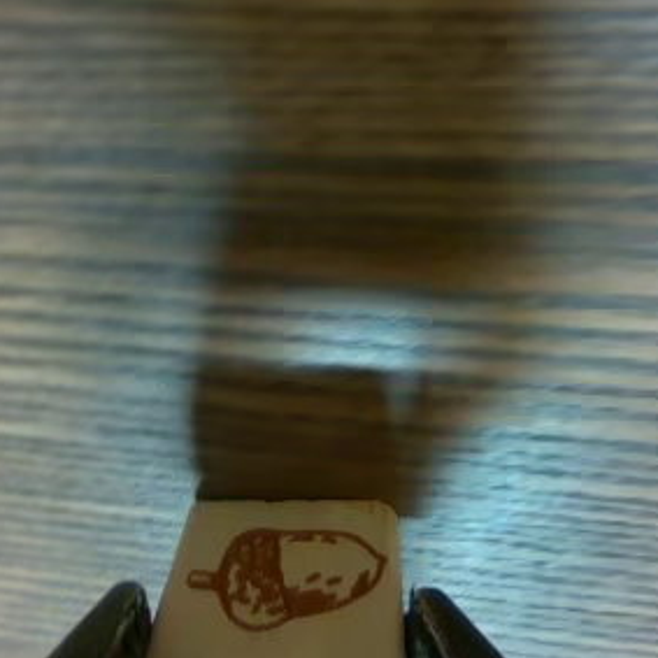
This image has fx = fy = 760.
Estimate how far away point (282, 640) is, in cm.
8.4
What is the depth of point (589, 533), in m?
0.105
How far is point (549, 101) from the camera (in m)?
0.078
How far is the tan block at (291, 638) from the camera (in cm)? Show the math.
Real span ≈ 2.8 cm
Opposite edges: (154, 638), (401, 638)
Apparent span = 401 - 154 = 247 px
Depth = focal length · real span / apparent span = 760 · 2.8 / 247 = 8.6 cm
